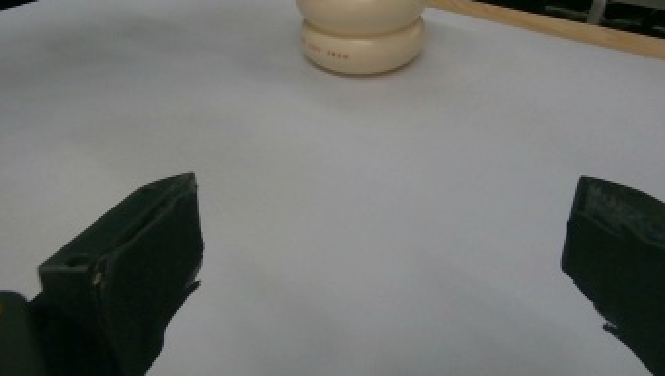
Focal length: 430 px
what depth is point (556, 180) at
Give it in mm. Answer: 233 mm
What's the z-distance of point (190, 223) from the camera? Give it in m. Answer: 0.08 m
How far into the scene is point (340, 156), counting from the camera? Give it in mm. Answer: 257 mm
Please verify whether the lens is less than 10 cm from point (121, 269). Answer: yes
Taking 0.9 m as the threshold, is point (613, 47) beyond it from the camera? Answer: no
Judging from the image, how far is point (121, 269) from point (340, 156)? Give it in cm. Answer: 20 cm
